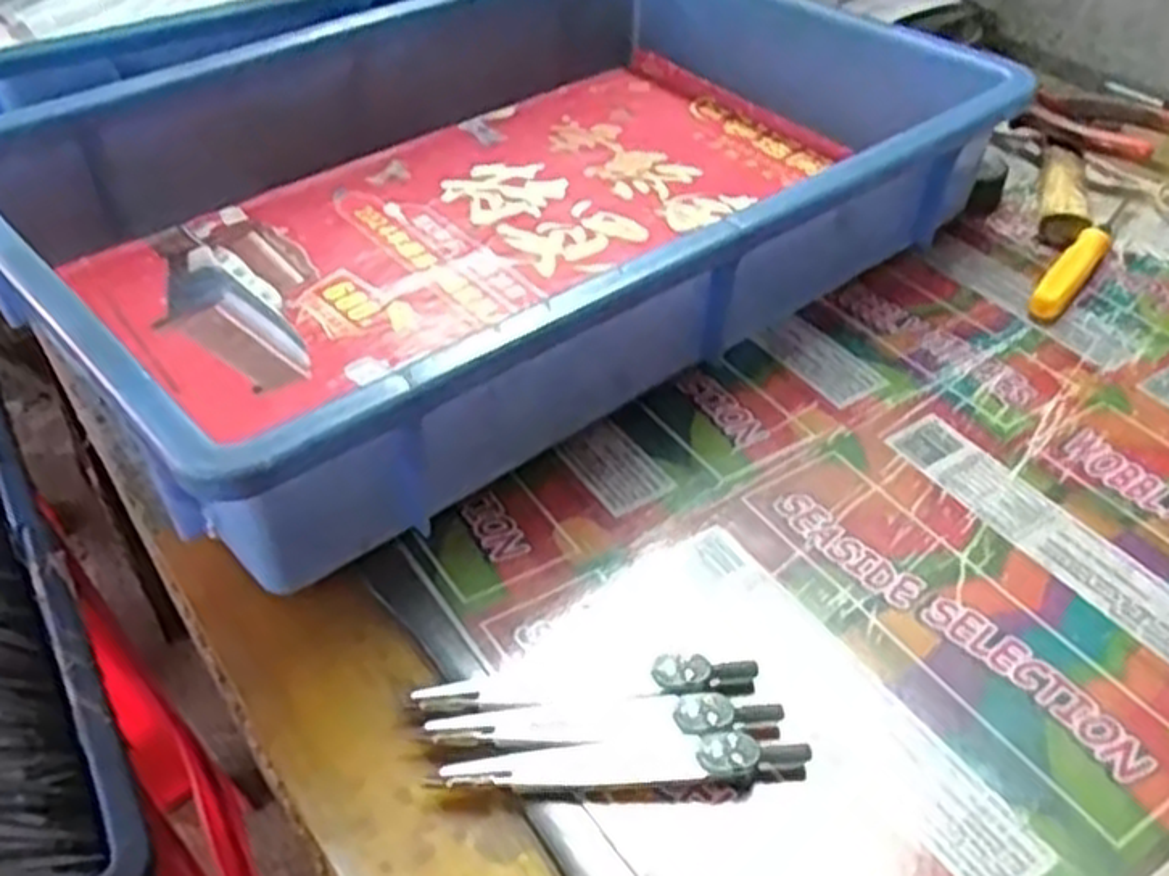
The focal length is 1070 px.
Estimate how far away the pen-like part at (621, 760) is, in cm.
31.7
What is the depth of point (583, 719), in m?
0.323
